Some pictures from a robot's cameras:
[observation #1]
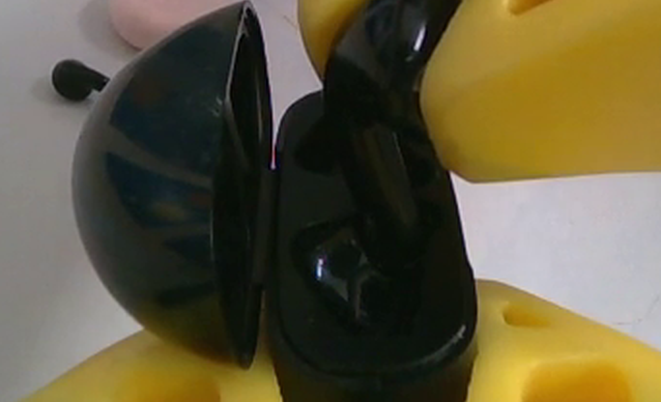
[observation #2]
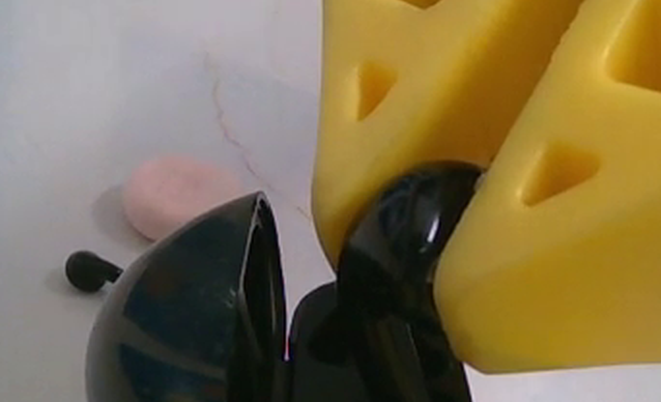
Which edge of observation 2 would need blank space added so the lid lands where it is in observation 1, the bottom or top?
bottom
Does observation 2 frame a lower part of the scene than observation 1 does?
no
